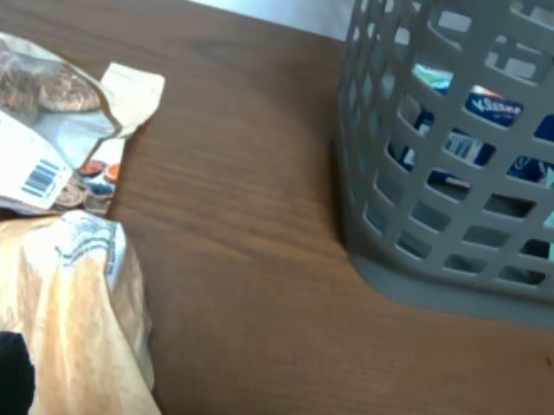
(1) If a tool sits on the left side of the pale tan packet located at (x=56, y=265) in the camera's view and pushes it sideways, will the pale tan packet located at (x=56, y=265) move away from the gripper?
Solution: no
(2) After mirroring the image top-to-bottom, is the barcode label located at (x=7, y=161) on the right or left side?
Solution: left
